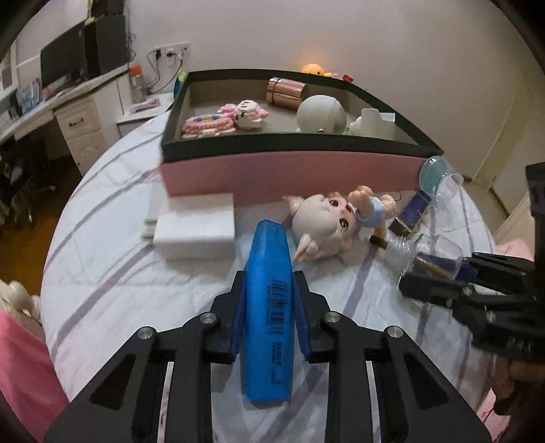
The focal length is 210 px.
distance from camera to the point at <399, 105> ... 1.24 m
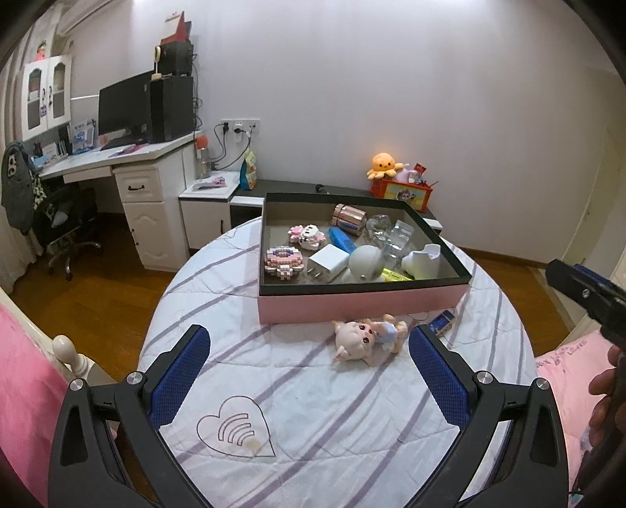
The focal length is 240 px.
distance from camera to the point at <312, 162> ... 1.41 m
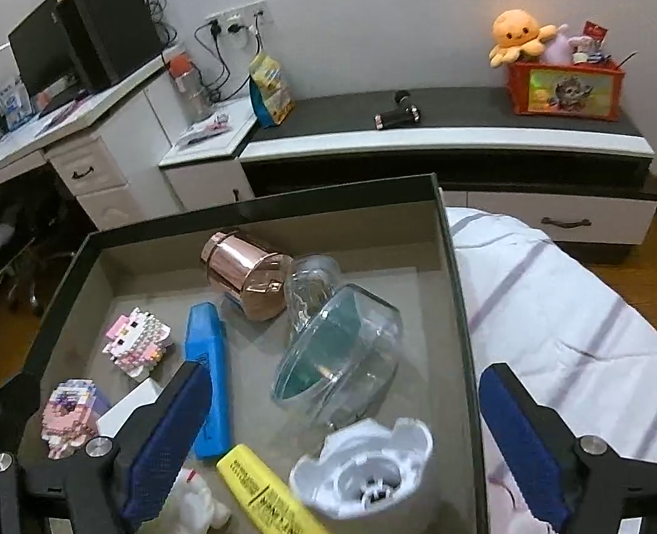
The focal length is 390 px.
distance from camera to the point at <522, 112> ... 0.92 m
